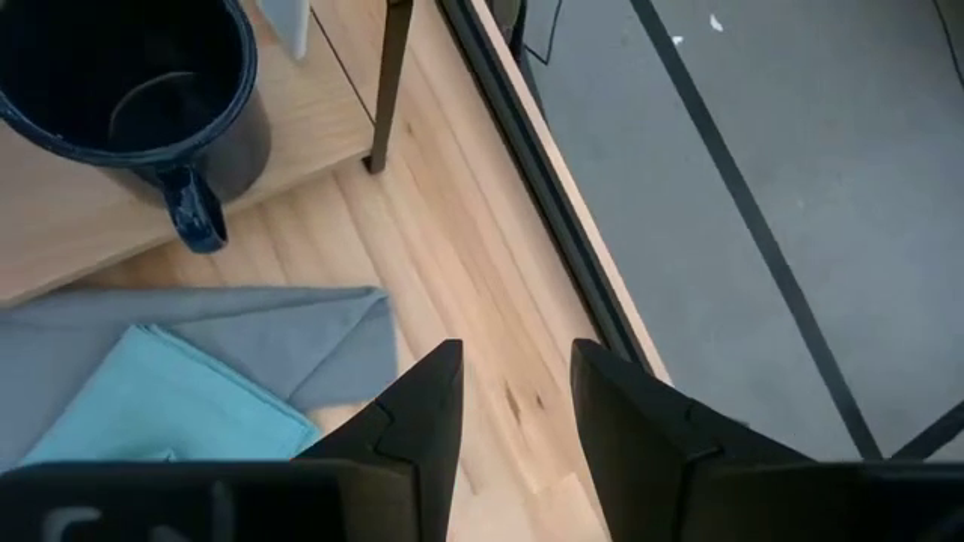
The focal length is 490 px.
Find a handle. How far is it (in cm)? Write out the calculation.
Position in the image: (196, 211)
Opposite edges: (170, 217), (218, 201)
Apparent span = √((218 − 170)² + (217 − 201)²) = 51 px
Physical span ≈ 2.3 cm
Distance from the camera = focal length × physical span ÷ apparent span = 490 × 2.3 ÷ 51 = 22.1 cm
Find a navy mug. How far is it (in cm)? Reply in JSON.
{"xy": [128, 73], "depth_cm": 26.8}
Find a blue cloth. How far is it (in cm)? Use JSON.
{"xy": [166, 407], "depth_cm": 28.6}
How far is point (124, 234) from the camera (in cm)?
27.1
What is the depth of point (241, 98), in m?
0.212
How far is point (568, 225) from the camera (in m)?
0.372
